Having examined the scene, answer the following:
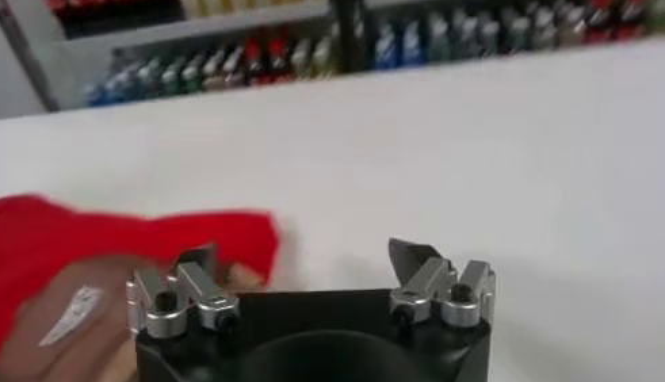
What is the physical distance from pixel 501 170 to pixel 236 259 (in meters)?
0.220

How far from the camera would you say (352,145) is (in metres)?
0.434

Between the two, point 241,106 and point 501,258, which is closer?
point 501,258

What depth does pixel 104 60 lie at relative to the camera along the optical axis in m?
1.630

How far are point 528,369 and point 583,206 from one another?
0.140m

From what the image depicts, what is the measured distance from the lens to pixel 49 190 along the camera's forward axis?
460mm

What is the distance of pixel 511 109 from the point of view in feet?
1.447

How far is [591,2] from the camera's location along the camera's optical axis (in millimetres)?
1262

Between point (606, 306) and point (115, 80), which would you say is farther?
point (115, 80)

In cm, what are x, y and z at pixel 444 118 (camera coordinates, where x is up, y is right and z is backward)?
(7.2, 11.1, -44.7)

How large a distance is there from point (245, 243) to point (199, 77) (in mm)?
1232

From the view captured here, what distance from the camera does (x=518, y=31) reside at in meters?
1.259

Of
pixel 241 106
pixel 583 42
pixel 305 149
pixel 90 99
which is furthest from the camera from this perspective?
pixel 90 99

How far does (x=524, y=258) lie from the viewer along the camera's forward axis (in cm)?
28.6

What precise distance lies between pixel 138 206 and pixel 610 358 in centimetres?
36.9

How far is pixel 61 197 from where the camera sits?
44.3cm

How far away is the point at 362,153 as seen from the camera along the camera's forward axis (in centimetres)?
41.9

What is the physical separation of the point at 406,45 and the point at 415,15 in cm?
18.1

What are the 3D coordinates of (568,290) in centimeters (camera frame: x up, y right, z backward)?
(-5.7, 13.4, -26.2)

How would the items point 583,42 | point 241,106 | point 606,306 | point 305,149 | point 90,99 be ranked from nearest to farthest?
point 606,306, point 305,149, point 241,106, point 583,42, point 90,99

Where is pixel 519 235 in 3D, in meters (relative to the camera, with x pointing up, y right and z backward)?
(-0.029, 0.124, -0.303)

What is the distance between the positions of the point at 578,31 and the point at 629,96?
0.953 meters
